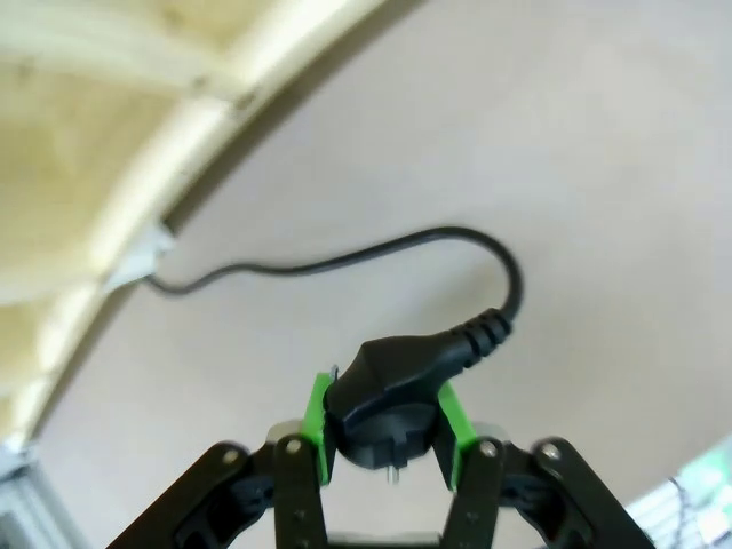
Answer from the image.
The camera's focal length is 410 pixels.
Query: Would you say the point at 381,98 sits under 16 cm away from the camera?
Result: no
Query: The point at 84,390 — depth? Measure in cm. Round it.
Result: around 44 cm
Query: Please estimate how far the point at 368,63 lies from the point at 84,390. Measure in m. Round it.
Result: around 0.51 m
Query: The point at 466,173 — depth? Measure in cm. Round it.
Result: around 26 cm
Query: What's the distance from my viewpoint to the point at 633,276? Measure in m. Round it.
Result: around 0.23 m
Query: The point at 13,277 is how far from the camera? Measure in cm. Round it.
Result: around 21 cm
